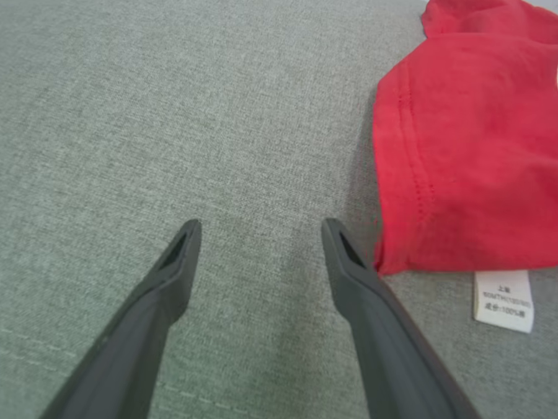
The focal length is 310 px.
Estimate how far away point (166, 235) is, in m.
0.115
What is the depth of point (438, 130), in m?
0.129
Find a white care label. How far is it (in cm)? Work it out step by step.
Location: (503, 300)
Opposite edges: (504, 271), (504, 327)
Size in pixels = 327 - 271 = 56 px
Actual size ≈ 2.3 cm
Distance from the camera = focal length * actual size / size in pixels = 310 * 2.3 / 56 = 12.7 cm
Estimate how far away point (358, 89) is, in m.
0.166
